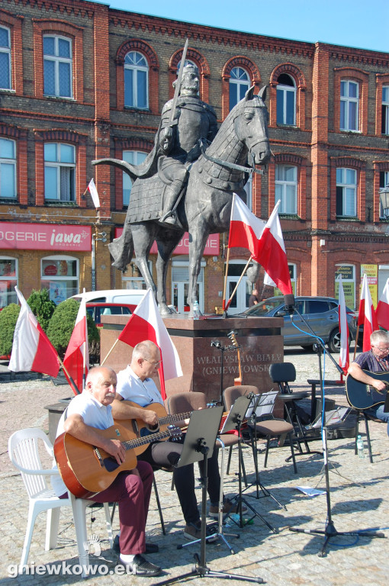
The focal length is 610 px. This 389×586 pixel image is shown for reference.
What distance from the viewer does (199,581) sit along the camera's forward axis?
404 cm

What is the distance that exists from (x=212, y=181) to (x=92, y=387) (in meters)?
4.92

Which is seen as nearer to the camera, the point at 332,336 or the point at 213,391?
the point at 213,391

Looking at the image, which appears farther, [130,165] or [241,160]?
[130,165]

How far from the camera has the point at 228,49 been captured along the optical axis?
2641 centimetres

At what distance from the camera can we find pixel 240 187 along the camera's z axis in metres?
8.80

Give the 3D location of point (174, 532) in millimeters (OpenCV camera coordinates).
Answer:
(-163, 1926, 4945)

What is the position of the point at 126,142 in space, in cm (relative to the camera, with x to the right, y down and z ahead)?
(-276, -609, 2483)

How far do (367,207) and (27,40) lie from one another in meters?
16.5

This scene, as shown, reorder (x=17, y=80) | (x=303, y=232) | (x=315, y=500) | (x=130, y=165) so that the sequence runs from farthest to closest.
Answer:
(x=303, y=232) > (x=17, y=80) > (x=130, y=165) > (x=315, y=500)

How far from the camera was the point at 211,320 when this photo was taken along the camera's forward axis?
7.97 m

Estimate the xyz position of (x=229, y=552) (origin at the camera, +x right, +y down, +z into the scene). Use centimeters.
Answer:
(26, 191, 450)

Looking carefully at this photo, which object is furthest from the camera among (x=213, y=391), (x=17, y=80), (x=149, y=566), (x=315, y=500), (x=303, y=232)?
(x=303, y=232)

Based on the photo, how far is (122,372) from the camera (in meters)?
5.36

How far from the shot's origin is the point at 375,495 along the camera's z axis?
18.9 ft

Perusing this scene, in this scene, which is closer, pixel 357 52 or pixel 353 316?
pixel 353 316

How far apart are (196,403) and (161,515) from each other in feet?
4.68

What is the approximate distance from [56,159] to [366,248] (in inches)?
575

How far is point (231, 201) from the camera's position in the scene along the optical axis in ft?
28.8

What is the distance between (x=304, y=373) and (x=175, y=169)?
20.8ft

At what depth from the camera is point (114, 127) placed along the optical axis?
24750 mm

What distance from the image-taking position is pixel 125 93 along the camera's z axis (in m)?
25.2

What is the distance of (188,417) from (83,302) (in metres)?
2.13
